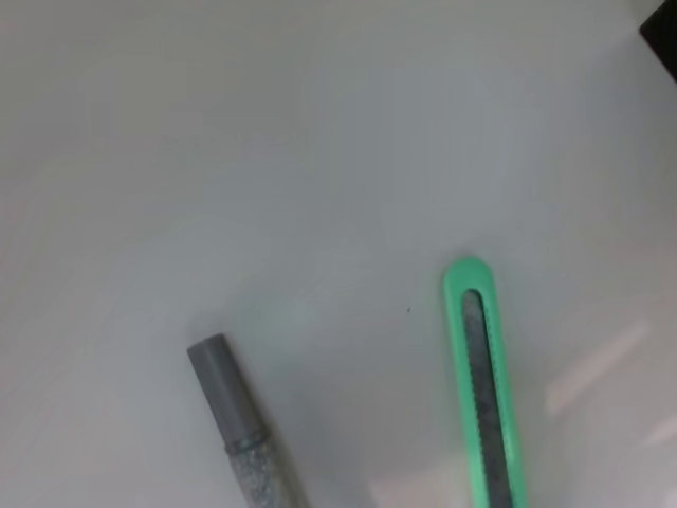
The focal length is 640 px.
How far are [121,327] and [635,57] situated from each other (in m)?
0.181

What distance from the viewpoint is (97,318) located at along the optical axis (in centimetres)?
19.2

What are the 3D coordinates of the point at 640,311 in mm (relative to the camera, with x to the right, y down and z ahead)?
(90, 17, 196)

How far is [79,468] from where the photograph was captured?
187mm

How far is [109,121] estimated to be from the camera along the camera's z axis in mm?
200

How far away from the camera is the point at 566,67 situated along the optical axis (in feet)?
0.674

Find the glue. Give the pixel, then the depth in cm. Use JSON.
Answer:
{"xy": [242, 422], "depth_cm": 18.2}

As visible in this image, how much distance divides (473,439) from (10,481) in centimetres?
13.4

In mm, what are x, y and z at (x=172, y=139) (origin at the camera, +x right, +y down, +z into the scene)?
(-54, -36, 199)

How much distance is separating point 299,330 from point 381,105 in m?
0.075

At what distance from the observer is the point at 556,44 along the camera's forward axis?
20.6cm

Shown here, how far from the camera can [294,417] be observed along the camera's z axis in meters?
0.190

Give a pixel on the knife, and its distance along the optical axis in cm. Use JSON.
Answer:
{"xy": [487, 392], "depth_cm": 19.0}

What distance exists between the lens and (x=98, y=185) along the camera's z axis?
19.7 centimetres

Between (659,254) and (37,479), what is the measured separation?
0.645 feet

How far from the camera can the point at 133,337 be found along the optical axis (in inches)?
7.54
